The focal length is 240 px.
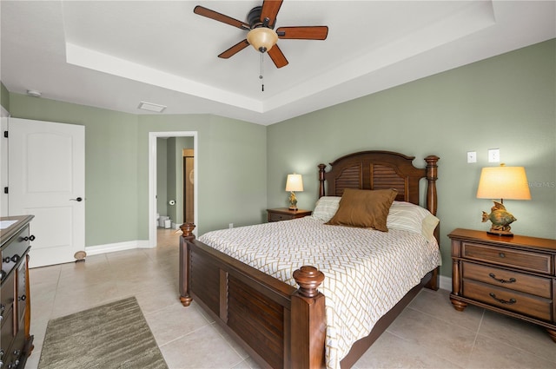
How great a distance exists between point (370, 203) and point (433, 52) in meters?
1.57

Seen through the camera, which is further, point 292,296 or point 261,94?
point 261,94

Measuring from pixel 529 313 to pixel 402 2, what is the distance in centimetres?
262

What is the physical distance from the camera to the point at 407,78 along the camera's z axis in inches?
112

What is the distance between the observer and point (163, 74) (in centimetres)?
308

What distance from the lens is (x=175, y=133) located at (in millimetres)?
4328

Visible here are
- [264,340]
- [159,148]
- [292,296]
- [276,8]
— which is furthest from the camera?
[159,148]

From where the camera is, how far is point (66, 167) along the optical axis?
3541mm

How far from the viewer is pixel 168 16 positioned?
6.87ft

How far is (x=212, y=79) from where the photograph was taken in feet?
10.9

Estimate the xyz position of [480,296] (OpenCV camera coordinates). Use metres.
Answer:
(1.72, 0.95, 2.06)

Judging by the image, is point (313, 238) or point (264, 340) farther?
point (313, 238)

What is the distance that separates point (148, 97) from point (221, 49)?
153 centimetres

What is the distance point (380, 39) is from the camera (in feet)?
7.99

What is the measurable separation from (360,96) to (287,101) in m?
1.06

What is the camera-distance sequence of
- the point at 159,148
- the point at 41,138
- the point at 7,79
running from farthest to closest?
the point at 159,148, the point at 41,138, the point at 7,79

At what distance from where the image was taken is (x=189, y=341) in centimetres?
177

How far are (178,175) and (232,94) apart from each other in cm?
306

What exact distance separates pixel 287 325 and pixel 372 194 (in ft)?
6.32

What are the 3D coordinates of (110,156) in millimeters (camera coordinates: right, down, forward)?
(-2838, -472, 4105)

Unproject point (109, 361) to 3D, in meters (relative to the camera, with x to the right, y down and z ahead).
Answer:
(-1.09, 1.15, 1.58)

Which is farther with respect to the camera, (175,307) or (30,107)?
(30,107)

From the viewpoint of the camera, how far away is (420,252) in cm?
217
